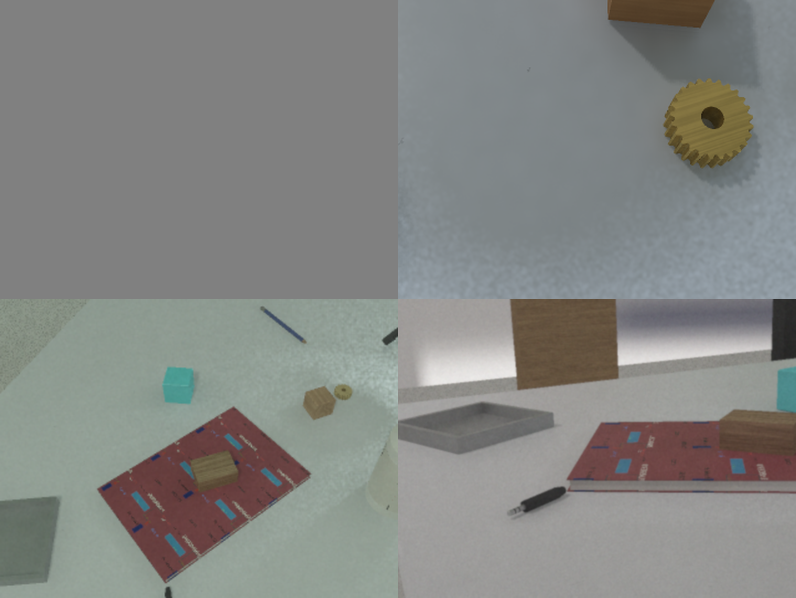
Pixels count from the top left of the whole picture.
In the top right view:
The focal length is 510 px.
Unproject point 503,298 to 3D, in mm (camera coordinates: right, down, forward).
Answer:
(-26, 41, 142)

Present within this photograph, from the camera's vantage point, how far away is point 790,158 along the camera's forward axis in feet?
0.543

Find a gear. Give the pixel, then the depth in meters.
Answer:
(713, 110), 0.160 meters

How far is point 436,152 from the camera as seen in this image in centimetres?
15.4

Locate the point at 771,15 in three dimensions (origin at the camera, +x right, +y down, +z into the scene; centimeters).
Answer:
(6.4, -4.9, 18.4)

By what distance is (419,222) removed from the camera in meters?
0.147

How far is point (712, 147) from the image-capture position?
6.04 inches

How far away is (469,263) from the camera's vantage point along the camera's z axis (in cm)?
14.4

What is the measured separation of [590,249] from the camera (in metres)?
0.149

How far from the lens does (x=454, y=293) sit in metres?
0.141

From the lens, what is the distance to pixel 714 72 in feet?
0.569
